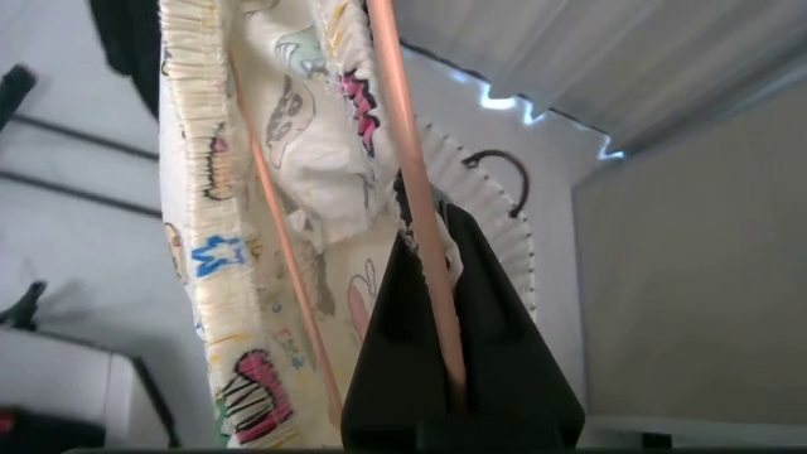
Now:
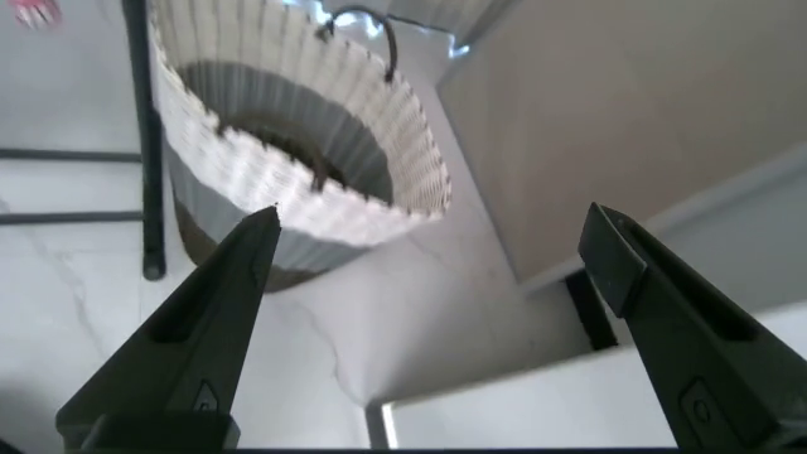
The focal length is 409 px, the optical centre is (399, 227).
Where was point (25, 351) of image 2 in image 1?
[181, 327]
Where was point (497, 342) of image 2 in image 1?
out of view
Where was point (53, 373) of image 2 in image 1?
[191, 351]
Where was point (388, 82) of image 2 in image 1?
[512, 217]
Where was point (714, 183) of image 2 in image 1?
out of view
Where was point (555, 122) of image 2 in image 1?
[682, 274]
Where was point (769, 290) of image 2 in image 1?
out of view
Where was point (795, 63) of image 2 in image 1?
out of view
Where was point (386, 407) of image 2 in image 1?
out of view
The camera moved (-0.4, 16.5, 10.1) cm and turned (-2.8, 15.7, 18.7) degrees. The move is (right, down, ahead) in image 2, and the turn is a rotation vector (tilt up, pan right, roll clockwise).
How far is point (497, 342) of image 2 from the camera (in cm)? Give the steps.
Match in image 1: out of view, so can't triangulate
Estimated depth ≈ 111.3 cm
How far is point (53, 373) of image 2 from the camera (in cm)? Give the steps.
Match in image 1: (191, 351)
Lens distortion: small
With the camera's turn undone = (191, 351) rotated by (2.8, -15.7, -18.7) degrees = (93, 440)
Shift in y = 440 − 373 = 67 px
Pixels from centre = 440 − 227 = 213 px
Depth = (focal length × move down − pixels from centre × move ahead) / shift = (409 × 16.5 − 213 × 10.1) / 67 = (6748.5 − 2151.3) / 67 = 4597.2 / 67 = 68.6 cm
